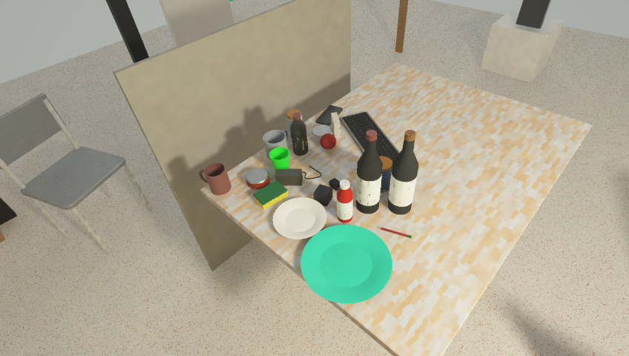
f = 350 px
- is the phone seen at <326, 115> more distant from the lens than the can seen at <257, 178>
(Y/N)
- Y.
- Which sits closer to the camera, pixel <88, 322> or the cube seen at <323, 194>, in this frame?
- The cube seen at <323, 194> is closer to the camera.
- Length of the straight line joining the phone seen at <326, 115> and the cube seen at <323, 194>?
- About 0.53 m.
- For this image, determine the depth of pixel <274, 196>.
- It's roughly 1.21 m from the lens.
- What's the range from the camera to pixel <245, 323>?
- Its depth is about 1.84 m.
